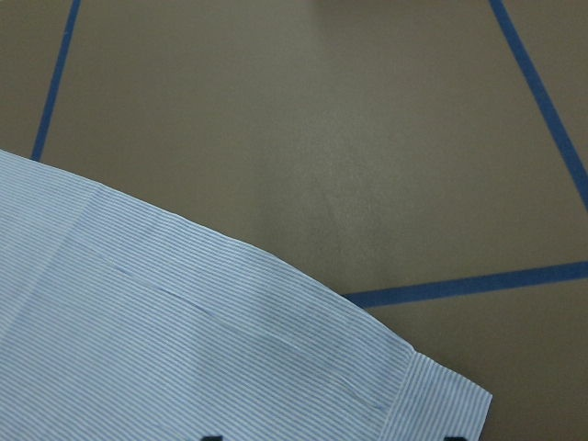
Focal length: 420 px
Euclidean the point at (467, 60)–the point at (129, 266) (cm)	29.3
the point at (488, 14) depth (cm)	34.4
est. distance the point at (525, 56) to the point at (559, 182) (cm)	11.1
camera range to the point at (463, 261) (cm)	25.6
